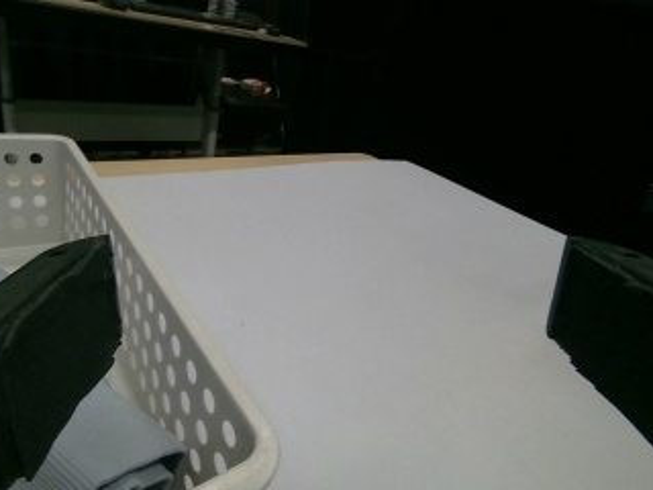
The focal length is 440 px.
Prompt: Range to the spot at [172, 243]? A rough figure will do.
Response: Its depth is about 0.37 m.

Prompt: How far off is the spot at [196, 205] from whoever took this picture? A rough figure will do.
Response: The spot at [196, 205] sits about 0.44 m away.

Prompt: Roughly how much farther back than the spot at [384, 409] is the spot at [498, 221]? A rough figure will do.
Response: Around 0.35 m, I think.

Prompt: Depth order question: does the spot at [451, 354] come after the spot at [437, 192] going away from the camera?
Response: no

Prompt: So how far is the spot at [172, 243] from the spot at [384, 409]? A rough figure will do.
Response: Close to 0.22 m.

